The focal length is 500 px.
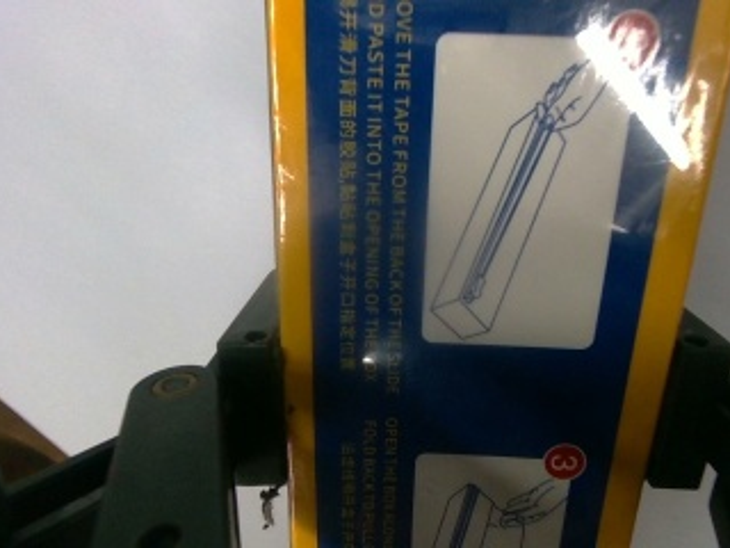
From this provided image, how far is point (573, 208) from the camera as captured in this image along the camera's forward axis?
64mm

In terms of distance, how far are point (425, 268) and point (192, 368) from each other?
0.124 feet

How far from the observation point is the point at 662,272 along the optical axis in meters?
0.065

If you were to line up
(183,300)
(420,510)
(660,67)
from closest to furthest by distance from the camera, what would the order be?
1. (660,67)
2. (420,510)
3. (183,300)

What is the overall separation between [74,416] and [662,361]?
174mm

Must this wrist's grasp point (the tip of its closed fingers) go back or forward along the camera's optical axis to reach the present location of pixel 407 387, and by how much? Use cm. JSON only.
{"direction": "back", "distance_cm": 3.8}

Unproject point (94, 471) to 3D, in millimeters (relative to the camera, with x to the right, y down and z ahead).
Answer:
(-36, 26, 69)

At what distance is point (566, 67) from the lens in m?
0.059

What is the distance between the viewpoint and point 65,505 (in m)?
0.067

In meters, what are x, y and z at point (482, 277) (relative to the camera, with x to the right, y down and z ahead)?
(0.016, 0.000, 0.068)

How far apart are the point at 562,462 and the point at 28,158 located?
15.2 centimetres

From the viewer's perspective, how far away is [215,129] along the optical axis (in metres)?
0.126

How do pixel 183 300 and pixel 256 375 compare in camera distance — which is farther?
pixel 183 300

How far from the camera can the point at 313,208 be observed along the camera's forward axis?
0.224ft

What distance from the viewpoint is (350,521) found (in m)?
0.082

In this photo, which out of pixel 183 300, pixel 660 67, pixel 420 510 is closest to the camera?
pixel 660 67

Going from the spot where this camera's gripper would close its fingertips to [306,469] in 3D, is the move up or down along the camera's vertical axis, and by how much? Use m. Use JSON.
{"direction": "down", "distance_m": 0.025}

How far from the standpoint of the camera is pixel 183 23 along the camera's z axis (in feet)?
0.394

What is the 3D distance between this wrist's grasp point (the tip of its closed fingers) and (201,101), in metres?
0.076

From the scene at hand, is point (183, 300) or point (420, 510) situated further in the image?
point (183, 300)

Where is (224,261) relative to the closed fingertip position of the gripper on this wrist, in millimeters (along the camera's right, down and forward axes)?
(-55, -10, 26)

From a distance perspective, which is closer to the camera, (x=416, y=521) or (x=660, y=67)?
(x=660, y=67)

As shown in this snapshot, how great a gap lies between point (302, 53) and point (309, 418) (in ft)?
0.171

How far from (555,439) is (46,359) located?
15.8 cm

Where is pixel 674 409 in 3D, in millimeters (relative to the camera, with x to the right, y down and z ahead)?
(46, 20, 70)

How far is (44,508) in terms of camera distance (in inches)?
2.56

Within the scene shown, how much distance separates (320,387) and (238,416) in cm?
1.3
